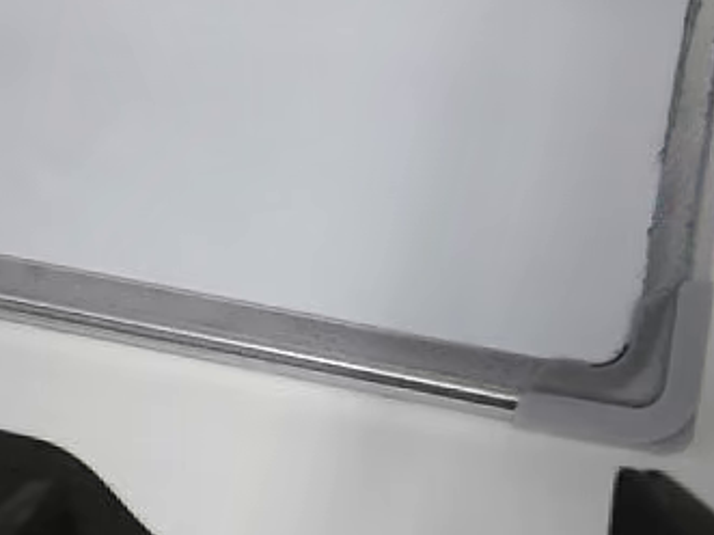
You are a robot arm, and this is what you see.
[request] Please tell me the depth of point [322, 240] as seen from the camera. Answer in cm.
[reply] 32.2 centimetres.
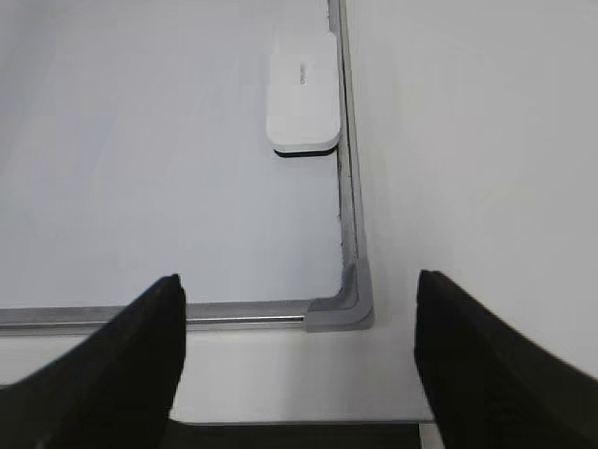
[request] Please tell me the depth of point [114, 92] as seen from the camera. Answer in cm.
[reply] 46.1 centimetres.
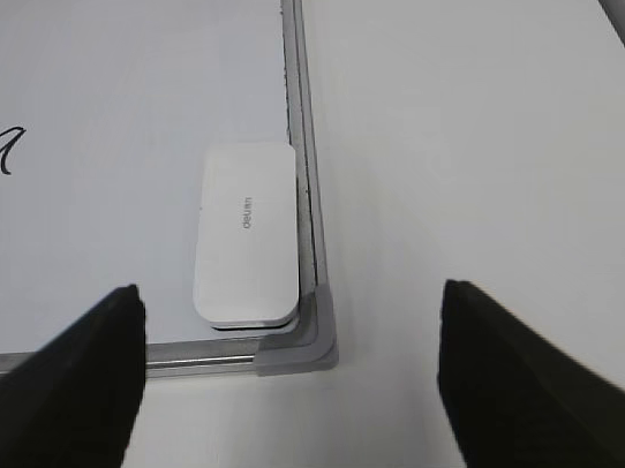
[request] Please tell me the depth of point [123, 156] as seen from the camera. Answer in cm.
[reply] 42.3 centimetres.
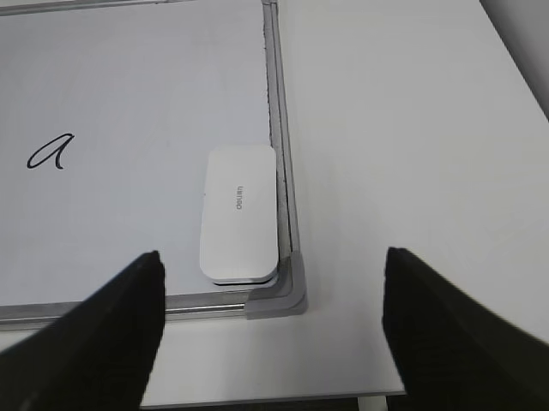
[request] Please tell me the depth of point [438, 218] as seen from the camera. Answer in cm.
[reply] 37.5 centimetres.
